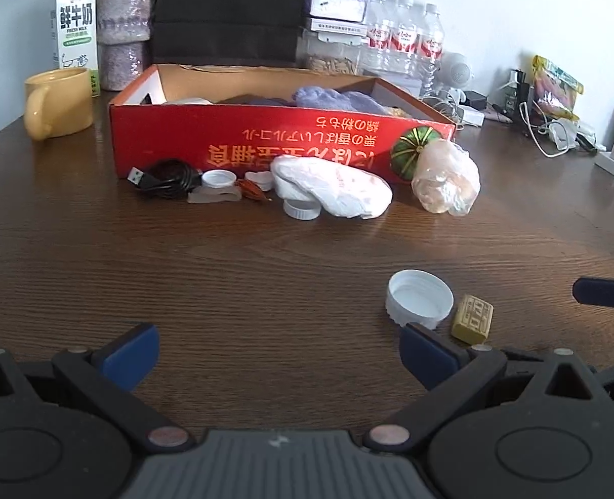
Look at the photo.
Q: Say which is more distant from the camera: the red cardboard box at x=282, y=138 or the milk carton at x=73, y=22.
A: the milk carton
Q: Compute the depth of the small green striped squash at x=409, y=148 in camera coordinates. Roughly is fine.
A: around 35 cm
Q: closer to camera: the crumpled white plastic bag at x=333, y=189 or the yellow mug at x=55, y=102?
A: the crumpled white plastic bag
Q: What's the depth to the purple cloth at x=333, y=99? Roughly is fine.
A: around 40 cm
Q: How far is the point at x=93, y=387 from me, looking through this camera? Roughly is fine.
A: around 7 cm
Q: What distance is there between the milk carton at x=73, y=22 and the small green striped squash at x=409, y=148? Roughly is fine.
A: around 56 cm
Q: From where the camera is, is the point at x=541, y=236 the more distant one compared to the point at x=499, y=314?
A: yes
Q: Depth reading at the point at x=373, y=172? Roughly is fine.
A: around 36 cm
